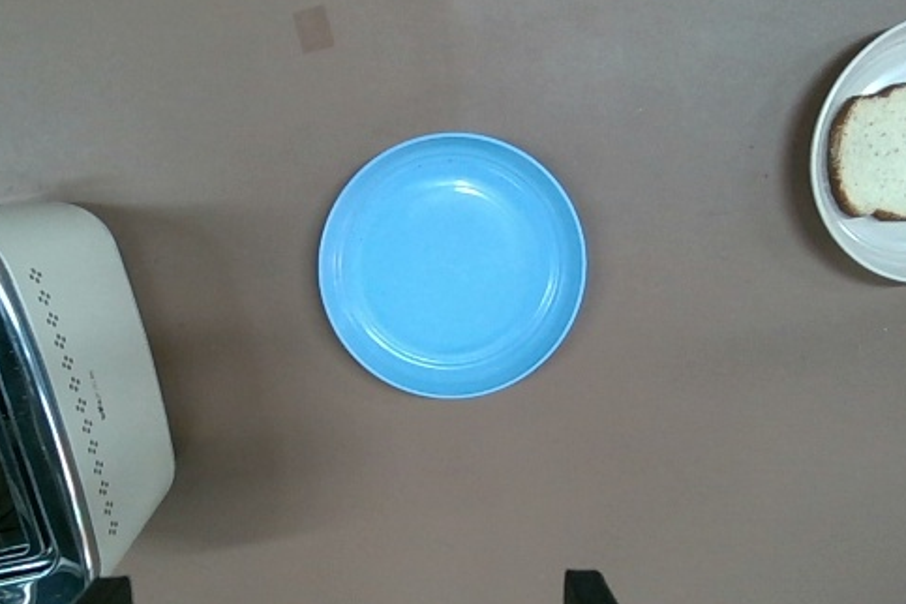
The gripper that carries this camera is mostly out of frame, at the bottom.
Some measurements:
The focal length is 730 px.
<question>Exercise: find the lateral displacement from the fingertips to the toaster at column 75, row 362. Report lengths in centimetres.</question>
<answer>Looks like 18.2 centimetres left.</answer>
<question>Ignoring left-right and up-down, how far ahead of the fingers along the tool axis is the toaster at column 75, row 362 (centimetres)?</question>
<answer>About 26.6 centimetres along the axis.</answer>
